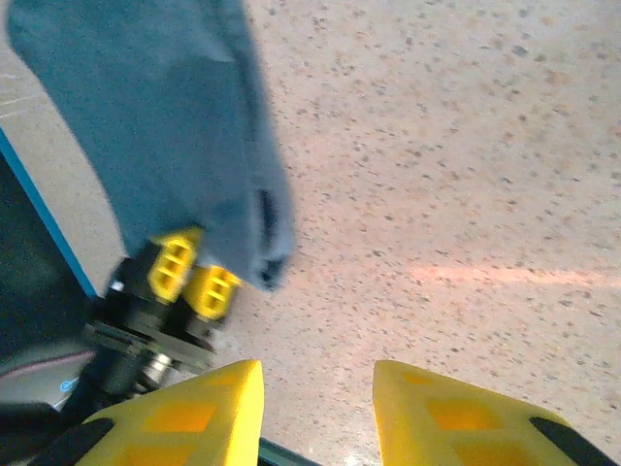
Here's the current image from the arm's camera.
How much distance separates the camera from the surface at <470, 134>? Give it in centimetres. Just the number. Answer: 16.6
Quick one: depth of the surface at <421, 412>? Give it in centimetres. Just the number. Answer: 6.6
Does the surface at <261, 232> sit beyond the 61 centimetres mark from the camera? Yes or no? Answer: no
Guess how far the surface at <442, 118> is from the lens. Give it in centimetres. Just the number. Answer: 16.9
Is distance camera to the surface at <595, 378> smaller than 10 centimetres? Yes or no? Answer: no
